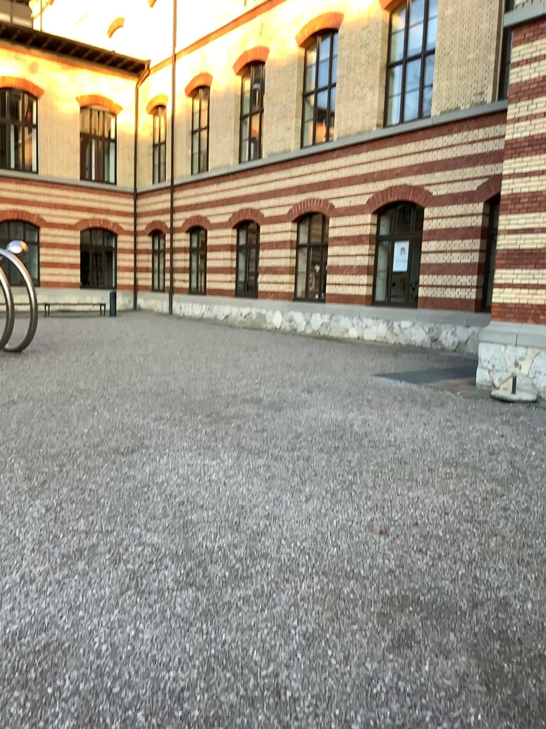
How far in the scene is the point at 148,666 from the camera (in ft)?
7.99

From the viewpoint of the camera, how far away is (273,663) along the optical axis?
2.47 metres

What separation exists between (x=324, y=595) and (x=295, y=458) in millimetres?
1942

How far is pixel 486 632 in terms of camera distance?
2.70 meters

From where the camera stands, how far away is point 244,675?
240 cm

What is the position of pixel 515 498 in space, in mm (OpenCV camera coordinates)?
(1703, 993, 4230)

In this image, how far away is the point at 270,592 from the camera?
3.02 metres

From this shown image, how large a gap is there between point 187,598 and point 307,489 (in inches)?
62.1

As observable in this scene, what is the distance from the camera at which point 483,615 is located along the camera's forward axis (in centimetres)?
284

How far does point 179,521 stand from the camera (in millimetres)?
3852

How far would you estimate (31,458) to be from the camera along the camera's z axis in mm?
4691

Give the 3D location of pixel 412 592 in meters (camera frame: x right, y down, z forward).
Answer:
(0.71, 1.19, 3.04)

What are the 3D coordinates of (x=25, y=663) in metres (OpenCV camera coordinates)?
(-0.99, 1.23, 2.43)

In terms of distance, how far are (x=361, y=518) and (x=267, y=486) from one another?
776 mm

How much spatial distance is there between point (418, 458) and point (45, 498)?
2.84 m

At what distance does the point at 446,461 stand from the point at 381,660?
101 inches

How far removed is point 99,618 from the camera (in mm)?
2752
